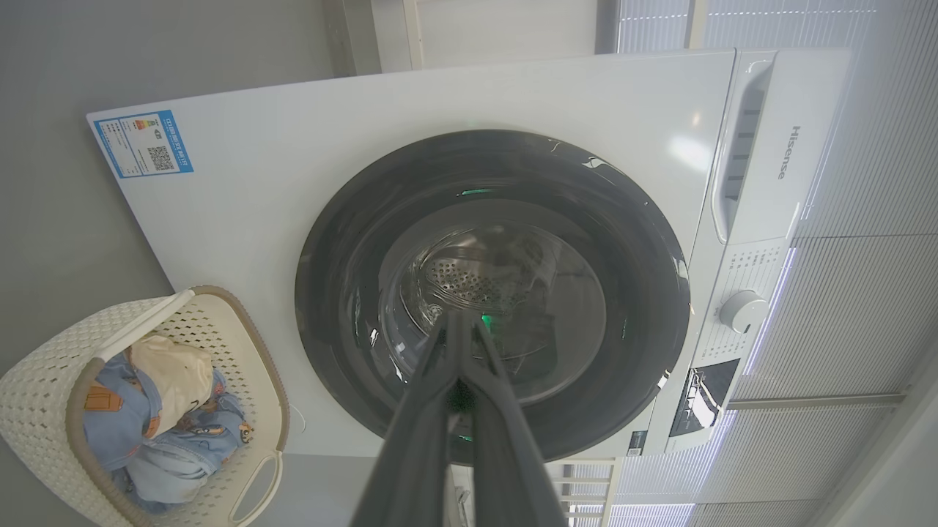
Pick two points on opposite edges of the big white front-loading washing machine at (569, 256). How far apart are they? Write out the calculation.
Physical span: about 79.6 cm
Opposite edges: (167, 275), (787, 247)
Apparent span = sqrt((787 - 167)^2 + (275 - 247)^2) = 621 px
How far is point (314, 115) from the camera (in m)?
0.365
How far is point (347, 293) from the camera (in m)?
0.439
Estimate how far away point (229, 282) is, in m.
0.472
